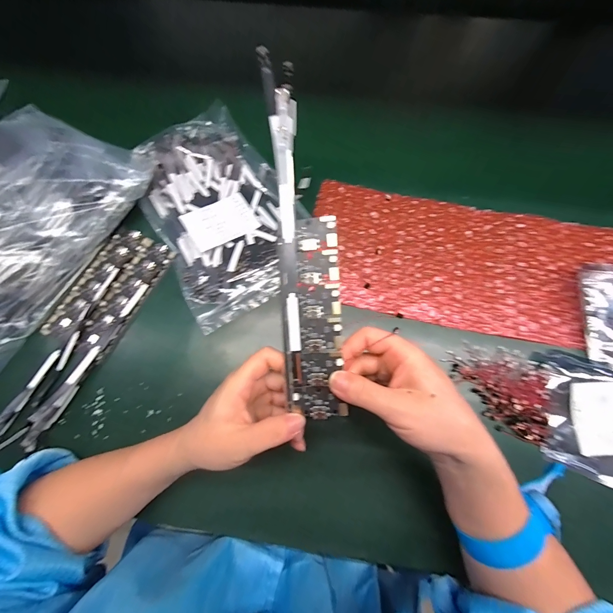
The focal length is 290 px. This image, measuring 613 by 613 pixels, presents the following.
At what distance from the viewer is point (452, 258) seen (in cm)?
29.4

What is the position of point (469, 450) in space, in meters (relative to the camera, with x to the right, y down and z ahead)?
(0.089, 0.078, 0.155)

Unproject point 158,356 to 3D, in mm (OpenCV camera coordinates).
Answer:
(-144, 48, 278)

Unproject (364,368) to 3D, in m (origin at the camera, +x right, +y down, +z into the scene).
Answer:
(0.040, 0.043, 0.198)

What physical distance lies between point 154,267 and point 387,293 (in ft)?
0.80

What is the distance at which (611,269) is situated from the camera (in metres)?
0.28

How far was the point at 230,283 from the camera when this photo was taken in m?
0.28

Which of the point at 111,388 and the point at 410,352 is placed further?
the point at 111,388

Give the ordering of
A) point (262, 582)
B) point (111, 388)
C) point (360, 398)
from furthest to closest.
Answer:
point (111, 388), point (262, 582), point (360, 398)

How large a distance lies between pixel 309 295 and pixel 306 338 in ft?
0.09

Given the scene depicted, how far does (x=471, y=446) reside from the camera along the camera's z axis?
15.5 centimetres

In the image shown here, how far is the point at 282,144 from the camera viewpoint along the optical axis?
0.612 feet

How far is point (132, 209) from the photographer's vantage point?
0.31 m

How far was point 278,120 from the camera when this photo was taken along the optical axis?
18.7cm

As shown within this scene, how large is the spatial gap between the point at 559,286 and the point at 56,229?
0.50 meters

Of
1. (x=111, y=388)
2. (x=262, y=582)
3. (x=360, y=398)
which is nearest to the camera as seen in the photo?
(x=360, y=398)

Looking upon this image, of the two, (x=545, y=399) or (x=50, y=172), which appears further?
(x=50, y=172)

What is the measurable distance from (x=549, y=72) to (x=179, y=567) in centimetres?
117.1

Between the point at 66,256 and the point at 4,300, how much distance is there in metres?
0.07

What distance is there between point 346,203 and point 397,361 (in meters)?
0.20

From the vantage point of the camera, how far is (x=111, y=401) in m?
0.27

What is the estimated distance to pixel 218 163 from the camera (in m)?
0.33

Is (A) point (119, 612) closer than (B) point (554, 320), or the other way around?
(A) point (119, 612)
